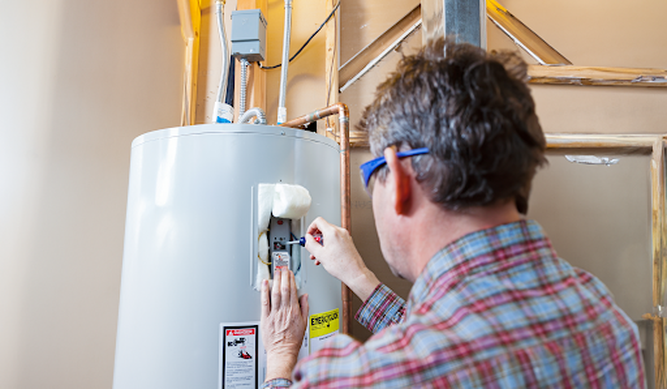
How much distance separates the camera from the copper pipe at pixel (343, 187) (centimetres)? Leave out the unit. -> 137.5
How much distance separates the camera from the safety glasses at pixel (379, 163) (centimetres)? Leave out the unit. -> 73.4
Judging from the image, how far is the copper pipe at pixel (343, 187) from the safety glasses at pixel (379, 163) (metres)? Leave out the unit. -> 0.643
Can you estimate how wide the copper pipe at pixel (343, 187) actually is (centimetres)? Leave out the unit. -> 2.1
